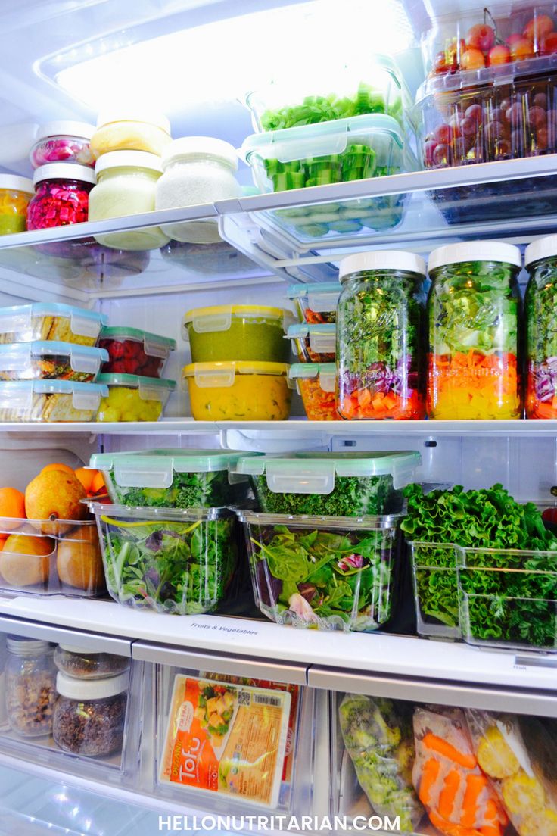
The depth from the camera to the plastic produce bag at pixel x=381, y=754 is 86.9 cm.
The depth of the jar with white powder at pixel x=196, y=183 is 99.9 cm.
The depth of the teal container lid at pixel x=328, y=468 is 91.8 cm.
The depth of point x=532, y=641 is 84.6 cm.
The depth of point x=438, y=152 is 89.7 cm.
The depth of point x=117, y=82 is 108.2 cm.
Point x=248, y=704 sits 92.9 cm from the camera.
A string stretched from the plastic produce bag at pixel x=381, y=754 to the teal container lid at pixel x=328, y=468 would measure 27.0 cm.
